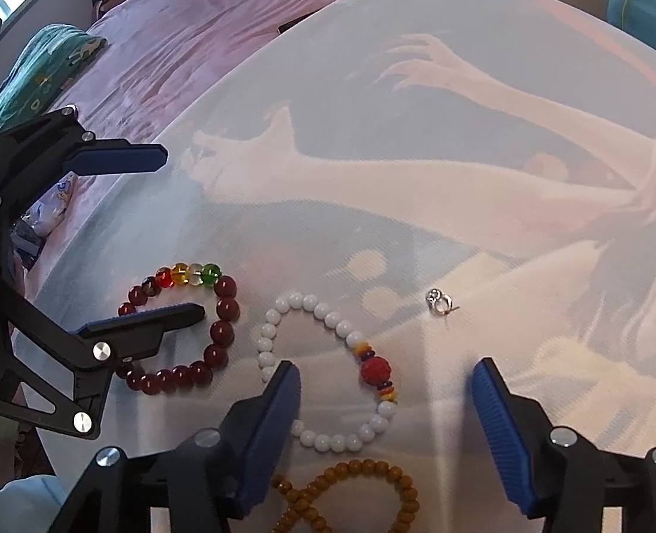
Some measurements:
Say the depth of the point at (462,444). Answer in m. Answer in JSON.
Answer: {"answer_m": 0.108}
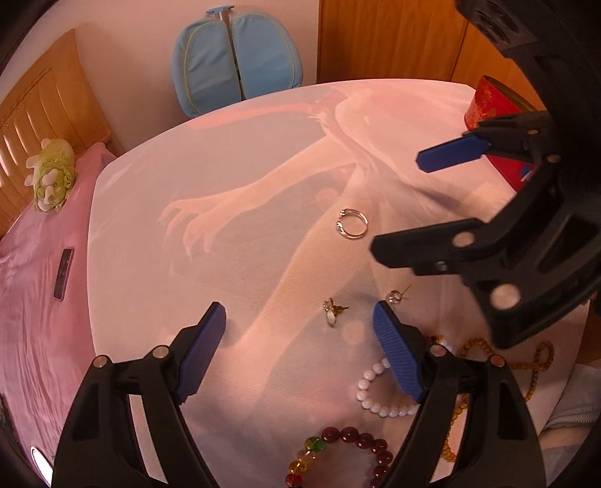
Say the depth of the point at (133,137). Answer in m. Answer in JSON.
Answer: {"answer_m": 0.803}
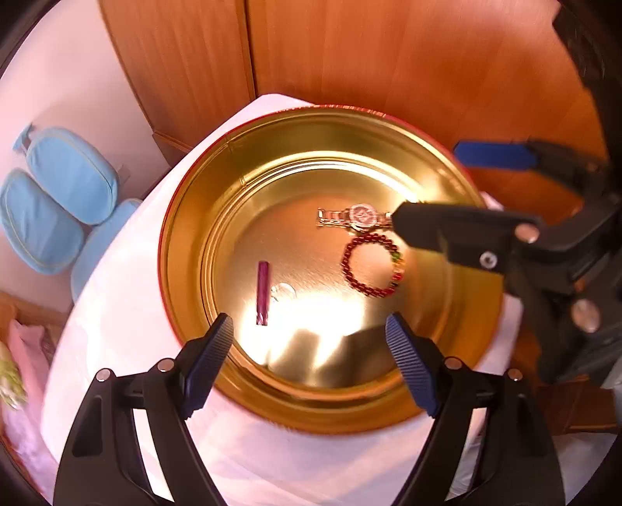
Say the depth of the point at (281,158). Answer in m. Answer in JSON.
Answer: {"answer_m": 0.242}
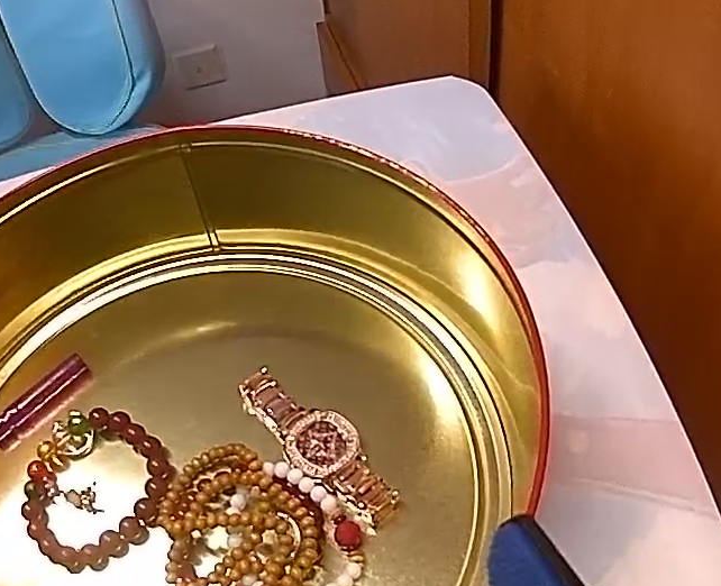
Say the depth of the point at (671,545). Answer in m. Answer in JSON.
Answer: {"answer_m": 0.249}
